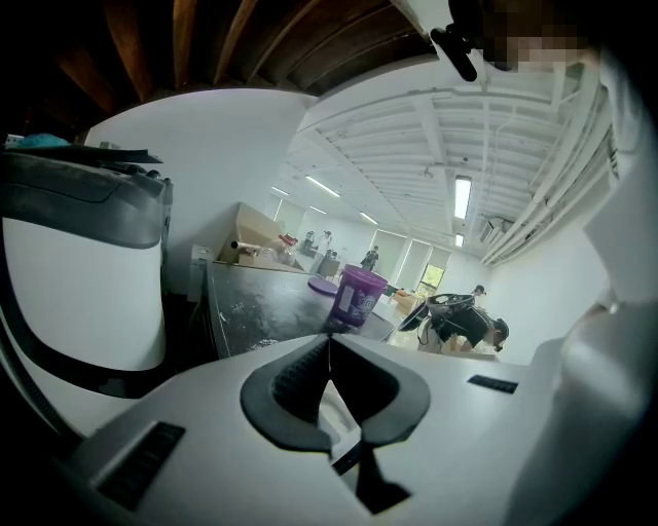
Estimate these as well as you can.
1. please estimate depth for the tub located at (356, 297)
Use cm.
47.6 centimeters
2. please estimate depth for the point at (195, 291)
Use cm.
86.5 centimeters
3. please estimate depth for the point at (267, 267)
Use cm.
87.4 centimeters
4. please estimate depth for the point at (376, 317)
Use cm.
60.5 centimeters
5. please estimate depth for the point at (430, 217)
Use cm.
363.5 centimeters
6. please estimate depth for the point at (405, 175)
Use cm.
238.5 centimeters
